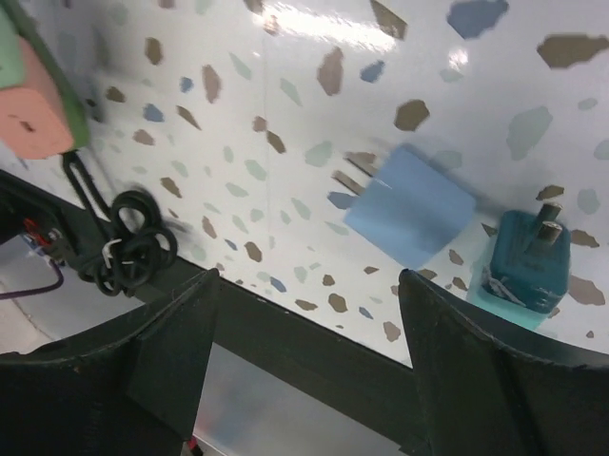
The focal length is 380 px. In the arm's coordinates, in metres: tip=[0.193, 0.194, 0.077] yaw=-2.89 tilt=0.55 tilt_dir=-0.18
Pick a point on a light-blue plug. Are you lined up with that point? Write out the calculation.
Light-blue plug: pixel (409, 204)
Going straight down, the gripper lands at: (347, 231)
Gap right in the image ≈ 0.026 m
Gap up in the image ≈ 0.021 m
Image right, in the arm's axes = (cos(yaw), sin(yaw)) = (cos(-2.89), sin(-2.89)) = (-0.969, -0.249)
Image up, in the arm's axes = (-sin(yaw), cos(yaw)) = (0.249, -0.969)
Move = gap right × image right + gap up × image up = 0.026 × (-0.969, -0.249) + 0.021 × (0.249, -0.969) = (-0.020, -0.027) m
Goal = tip + move = (0.193, 0.194) + (-0.020, -0.027) = (0.173, 0.167) m
Length of the move = √((-0.020)² + (-0.027)²) = 0.034 m
Lined up (within 0.02 m)? 0.034 ≥ 0.02, so no
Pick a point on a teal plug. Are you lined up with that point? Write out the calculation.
Teal plug: pixel (531, 265)
Going straight down, the gripper lands at: (347, 231)
Gap right in the image ≈ 0.075 m
Gap up in the image ≈ 0.013 m, after correcting for the viewing angle (in raw pixels, the point is below the landing spot)
Image right, in the arm's axes = (cos(yaw), sin(yaw)) = (cos(-2.89), sin(-2.89)) = (-0.969, -0.249)
Image up, in the arm's axes = (-sin(yaw), cos(yaw)) = (0.249, -0.969)
Move = gap right × image right + gap up × image up = 0.075 × (-0.969, -0.249) + 0.013 × (0.249, -0.969) = (-0.069, -0.031) m
Goal = tip + move = (0.193, 0.194) + (-0.069, -0.031) = (0.124, 0.163) m
Length of the move = √((-0.069)² + (-0.031)²) = 0.076 m
Lined up (within 0.02 m)? 0.076 ≥ 0.02, so no
